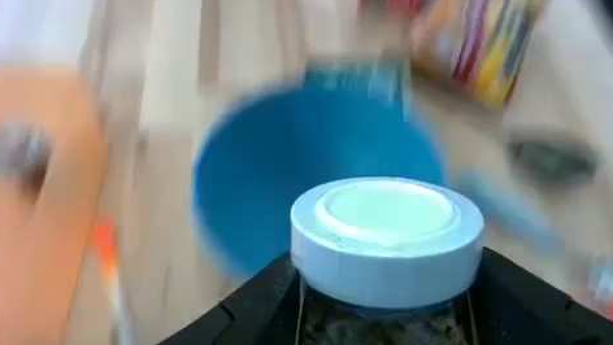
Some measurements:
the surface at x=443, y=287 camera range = 8 cm
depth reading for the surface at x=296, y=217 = 9 cm
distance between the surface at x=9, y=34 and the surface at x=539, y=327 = 48 cm
